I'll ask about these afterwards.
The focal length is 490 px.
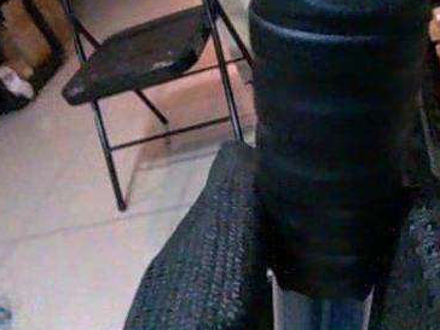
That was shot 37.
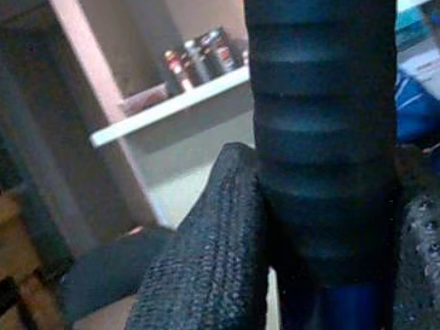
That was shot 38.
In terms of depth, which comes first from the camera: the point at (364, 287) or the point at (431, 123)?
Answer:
the point at (364, 287)
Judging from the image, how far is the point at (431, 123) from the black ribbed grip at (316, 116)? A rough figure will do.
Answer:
roughly 1.07 meters
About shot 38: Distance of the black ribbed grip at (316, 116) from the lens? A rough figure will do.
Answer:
roughly 0.07 meters
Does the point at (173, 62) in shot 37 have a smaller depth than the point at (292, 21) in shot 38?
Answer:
no
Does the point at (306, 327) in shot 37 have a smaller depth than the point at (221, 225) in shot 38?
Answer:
no
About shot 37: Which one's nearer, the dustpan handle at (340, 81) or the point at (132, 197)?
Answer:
the dustpan handle at (340, 81)
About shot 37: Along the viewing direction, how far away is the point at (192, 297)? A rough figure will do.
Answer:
roughly 0.06 meters
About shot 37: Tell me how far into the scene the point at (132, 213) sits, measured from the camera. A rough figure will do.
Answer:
roughly 1.37 meters
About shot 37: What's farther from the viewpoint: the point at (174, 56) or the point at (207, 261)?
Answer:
the point at (174, 56)
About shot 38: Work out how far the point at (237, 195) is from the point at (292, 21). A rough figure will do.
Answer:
roughly 0.03 meters
